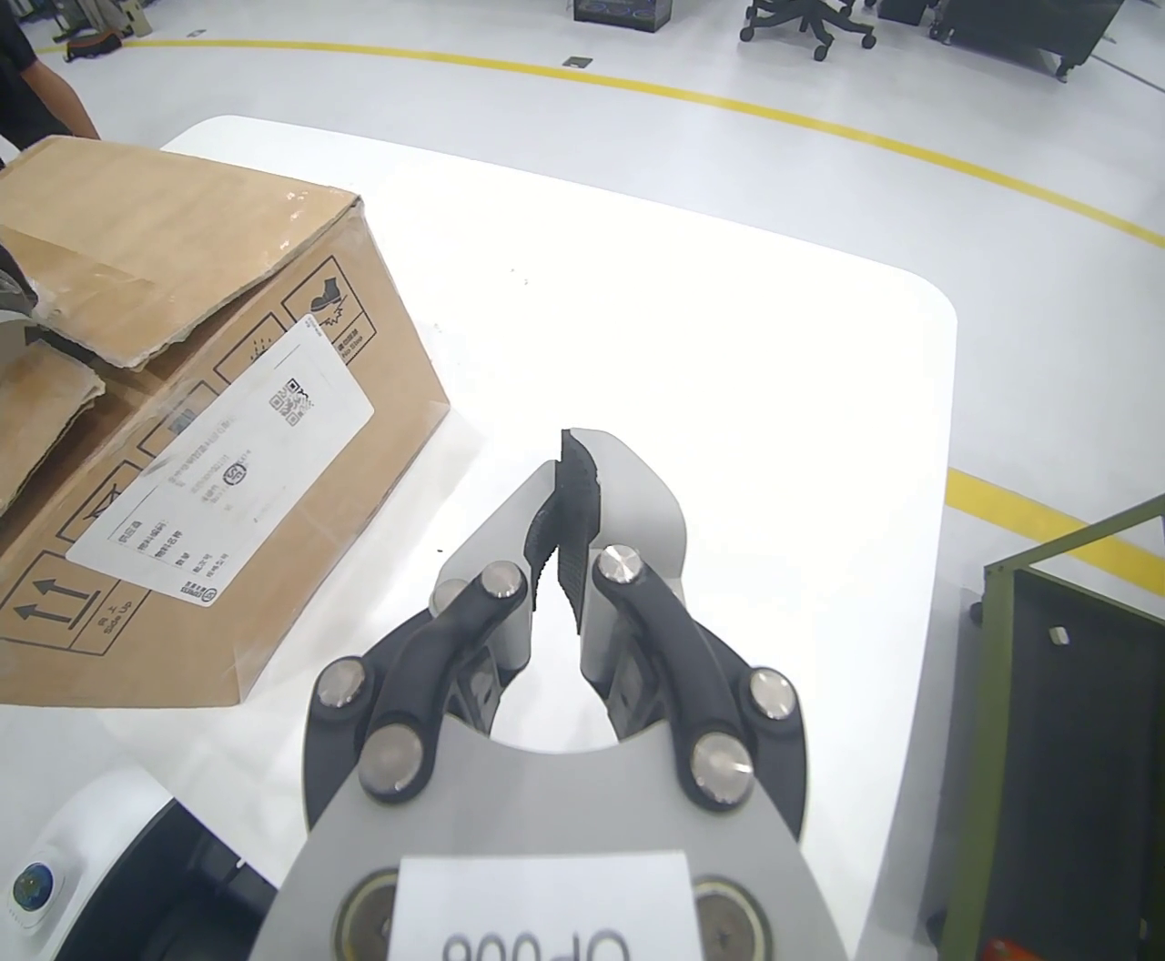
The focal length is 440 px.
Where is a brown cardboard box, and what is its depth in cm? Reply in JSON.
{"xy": [184, 268], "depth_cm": 16.9}
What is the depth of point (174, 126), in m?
1.877
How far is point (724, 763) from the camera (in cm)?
5.7
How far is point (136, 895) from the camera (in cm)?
42.4
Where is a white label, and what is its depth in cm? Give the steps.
Pixel: (184, 529)
Edges: (133, 582), (343, 365)
Apparent span = √((343 − 133)² + (582 − 365)²) = 302 px
True span ≈ 12.7 cm
Distance from the camera = focal length × true span / apparent span = 440 × 12.7 / 302 = 18.5 cm
